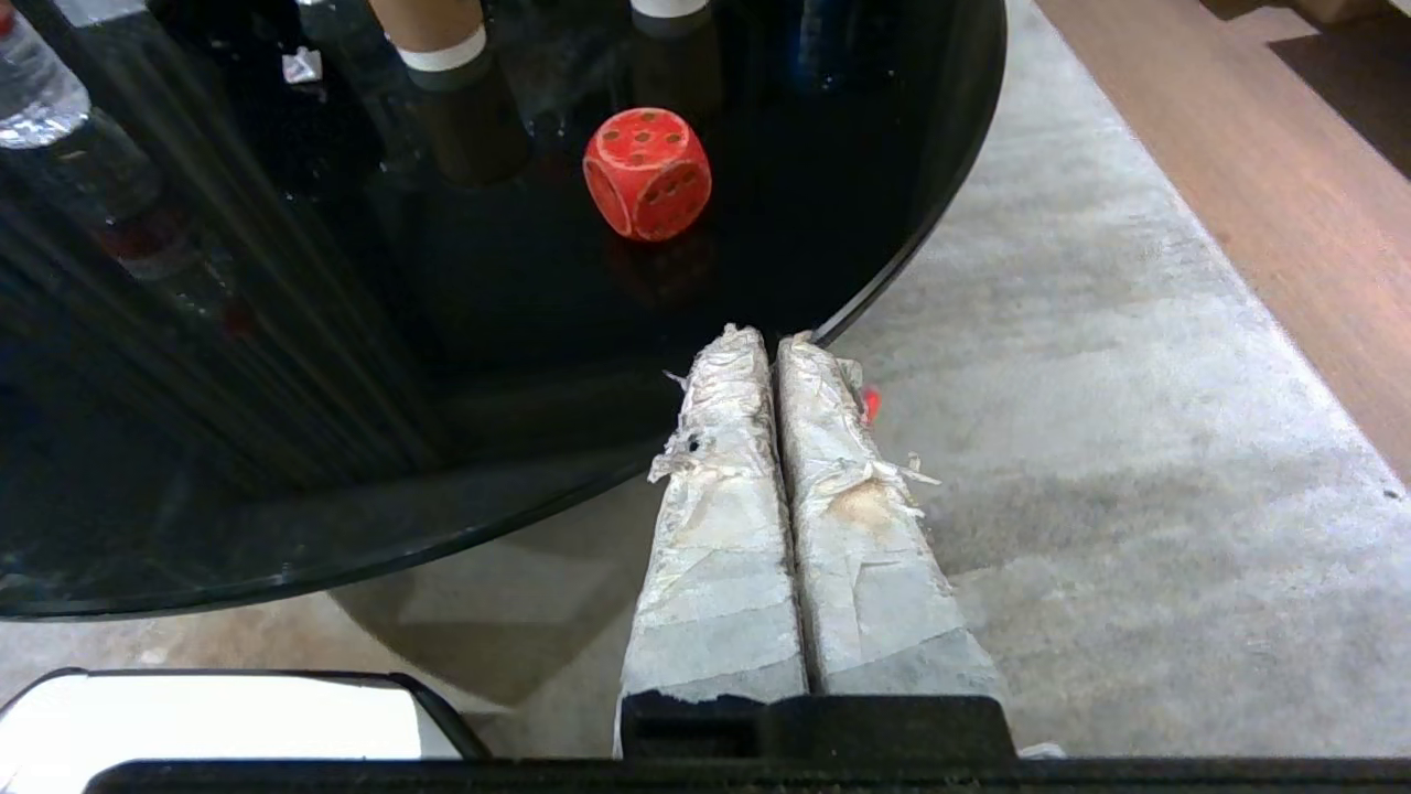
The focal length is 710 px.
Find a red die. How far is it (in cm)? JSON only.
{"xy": [644, 158], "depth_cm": 34.2}
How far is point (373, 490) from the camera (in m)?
0.307
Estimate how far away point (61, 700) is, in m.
0.449
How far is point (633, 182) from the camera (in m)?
0.342
